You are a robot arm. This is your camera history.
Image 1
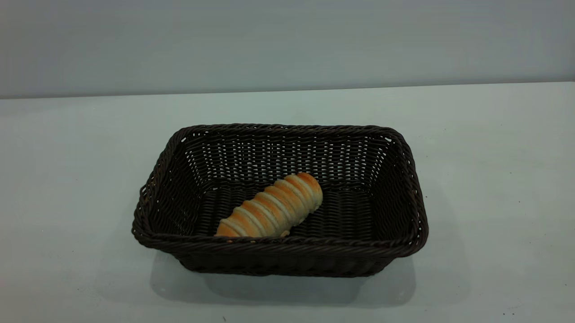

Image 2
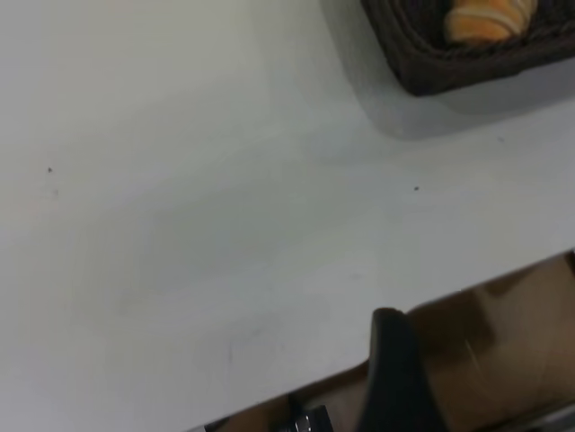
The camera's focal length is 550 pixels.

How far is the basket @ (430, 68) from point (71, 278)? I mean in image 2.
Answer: 31 centimeters
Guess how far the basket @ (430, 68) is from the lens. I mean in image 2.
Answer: 38 centimeters
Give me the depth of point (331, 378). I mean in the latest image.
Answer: 41 centimeters
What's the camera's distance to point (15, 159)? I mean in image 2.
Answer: 46 centimeters
